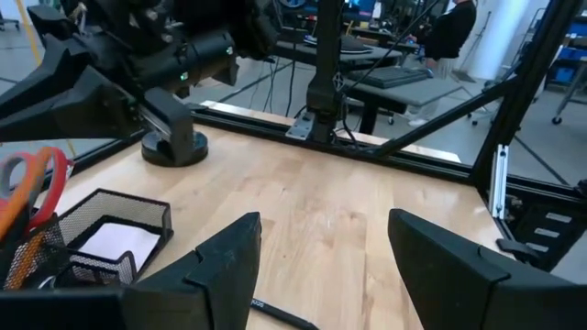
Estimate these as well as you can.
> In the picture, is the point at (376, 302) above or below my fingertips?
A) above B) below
B
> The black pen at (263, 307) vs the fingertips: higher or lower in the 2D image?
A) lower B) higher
A
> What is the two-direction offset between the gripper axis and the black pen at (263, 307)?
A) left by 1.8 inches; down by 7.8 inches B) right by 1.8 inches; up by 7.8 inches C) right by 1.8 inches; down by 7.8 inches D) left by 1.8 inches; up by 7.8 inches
A
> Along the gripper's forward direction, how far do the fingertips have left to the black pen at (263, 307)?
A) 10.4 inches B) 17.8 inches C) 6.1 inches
C
